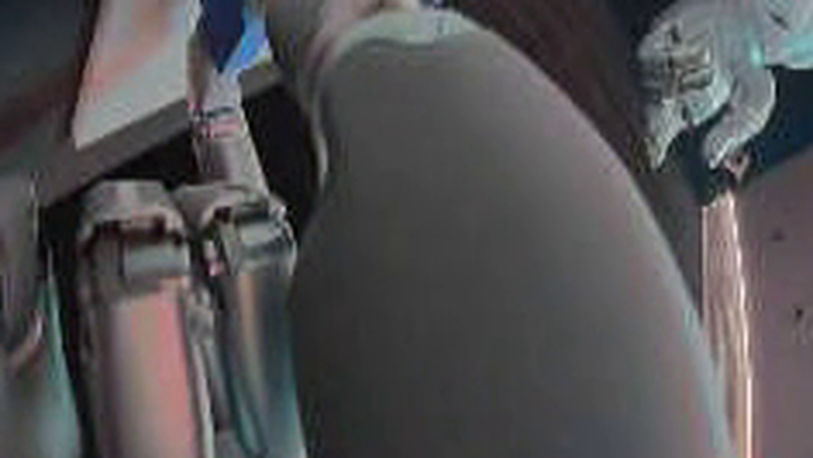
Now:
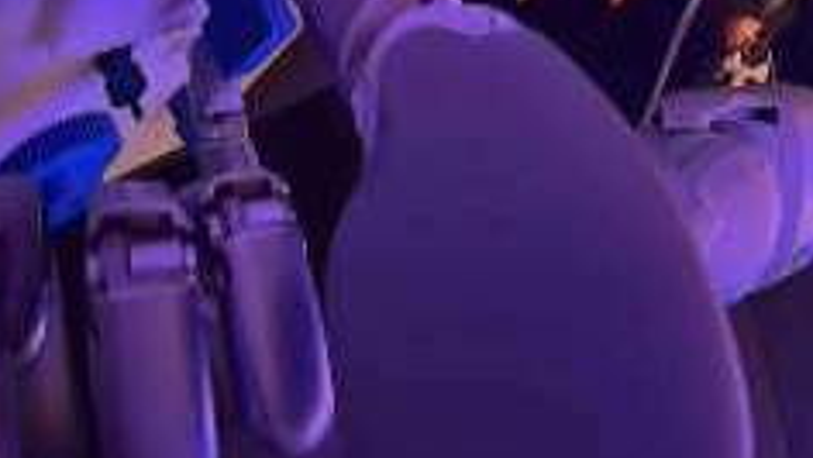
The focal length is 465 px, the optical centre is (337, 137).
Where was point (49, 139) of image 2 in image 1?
out of view
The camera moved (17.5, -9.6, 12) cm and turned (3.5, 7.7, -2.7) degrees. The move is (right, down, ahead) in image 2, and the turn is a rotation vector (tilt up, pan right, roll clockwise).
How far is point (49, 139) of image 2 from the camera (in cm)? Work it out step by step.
Same point in image 1: out of view, so can't triangulate
Depth ≈ 15.4 cm
